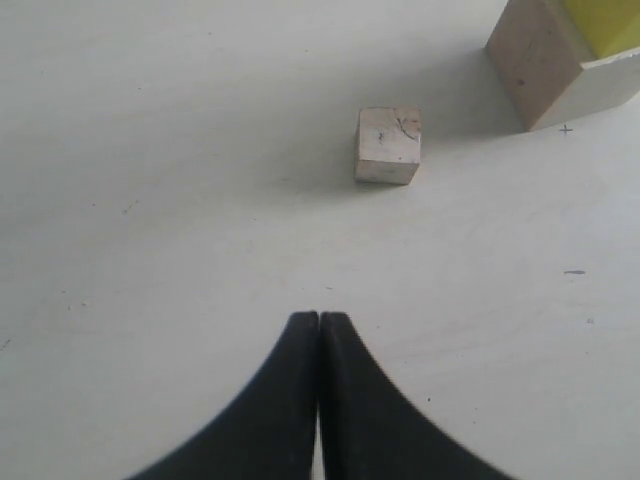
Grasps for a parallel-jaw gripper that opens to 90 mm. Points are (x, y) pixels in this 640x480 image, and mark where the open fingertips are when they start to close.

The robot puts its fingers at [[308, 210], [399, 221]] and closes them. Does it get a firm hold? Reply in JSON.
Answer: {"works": false, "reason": "misses"}

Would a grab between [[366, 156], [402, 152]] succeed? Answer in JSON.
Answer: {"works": false, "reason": "too_narrow"}

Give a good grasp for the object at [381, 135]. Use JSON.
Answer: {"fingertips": [[340, 152], [427, 156]]}

